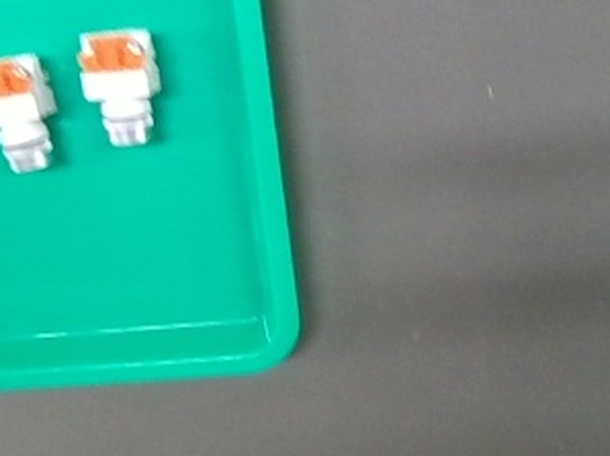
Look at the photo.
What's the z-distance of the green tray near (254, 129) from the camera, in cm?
About 45.2 centimetres.
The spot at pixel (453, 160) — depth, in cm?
About 47.6 centimetres.
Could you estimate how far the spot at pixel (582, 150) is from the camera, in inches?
About 18.4 inches.
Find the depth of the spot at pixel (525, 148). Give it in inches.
About 18.5 inches.
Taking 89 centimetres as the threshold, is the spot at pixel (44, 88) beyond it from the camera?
No.
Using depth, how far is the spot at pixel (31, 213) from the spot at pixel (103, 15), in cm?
About 13.4 centimetres.
